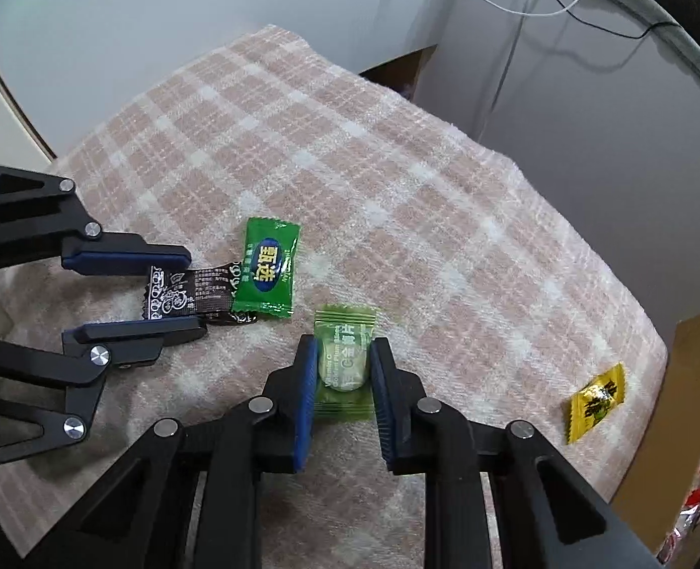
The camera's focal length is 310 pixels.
Tell me the distance from the viewpoint to the pale green tablet candy seen at (343,358). Use cm. Answer in JSON.
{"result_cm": 11.7}
Which one is farther, camera-wise: pixel (200,283) or pixel (215,476)? Answer in JSON.
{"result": "pixel (200,283)"}
Which would the camera see as farther away: pixel (538,396) or pixel (536,71)? Answer in JSON.
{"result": "pixel (536,71)"}
Between the pale green tablet candy seen at (343,358) and pixel (538,396), what's the distance, in cm? Answer in JSON.
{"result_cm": 9.6}
i need the depth for pixel (355,331)
Use cm. Answer in JSON.
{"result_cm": 12.1}
Estimate depth: pixel (200,23). Use cm. Answer in JSON.
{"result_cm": 16.3}
What is the direct line distance between pixel (536,71) and pixel (200,23), in cm? Answer in JSON.
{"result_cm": 49.6}
